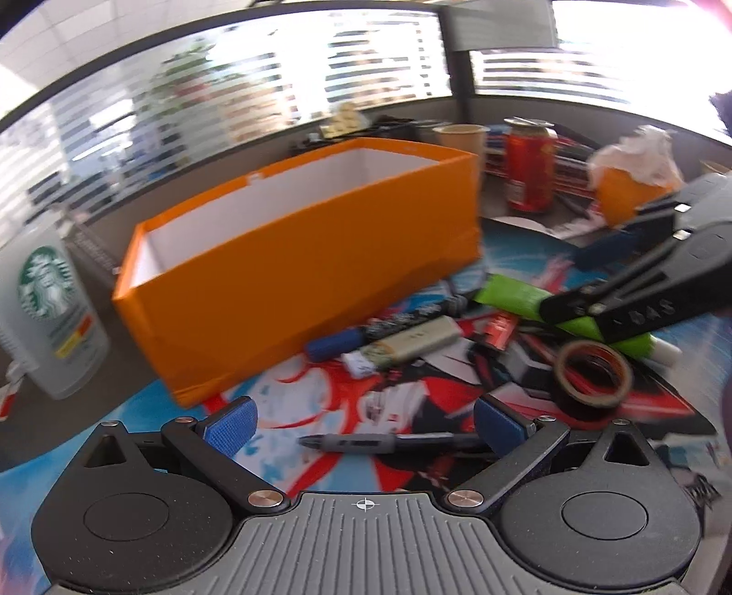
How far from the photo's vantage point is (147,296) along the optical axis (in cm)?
17.5

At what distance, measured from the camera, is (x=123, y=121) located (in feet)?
1.055

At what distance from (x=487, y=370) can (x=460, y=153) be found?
182 mm

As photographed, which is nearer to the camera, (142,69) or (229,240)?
(229,240)

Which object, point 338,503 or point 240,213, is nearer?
point 338,503

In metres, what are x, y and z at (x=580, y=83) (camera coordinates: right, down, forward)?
(0.370, -0.403, 0.402)

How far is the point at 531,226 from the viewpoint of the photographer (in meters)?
0.354

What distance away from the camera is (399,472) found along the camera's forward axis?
0.170m

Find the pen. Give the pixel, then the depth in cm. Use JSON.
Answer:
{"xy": [389, 443], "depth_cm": 17.5}

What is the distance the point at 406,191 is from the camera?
231 mm

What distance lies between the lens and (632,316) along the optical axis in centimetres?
12.4

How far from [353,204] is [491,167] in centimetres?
39.7

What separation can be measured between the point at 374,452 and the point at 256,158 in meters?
0.459

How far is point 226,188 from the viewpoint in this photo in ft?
1.111

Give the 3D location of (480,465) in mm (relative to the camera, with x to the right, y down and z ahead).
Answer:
(60, 79, 163)

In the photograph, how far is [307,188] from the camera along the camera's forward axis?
38.8cm

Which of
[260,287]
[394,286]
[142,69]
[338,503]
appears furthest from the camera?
[142,69]

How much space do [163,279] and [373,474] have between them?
6.46 inches
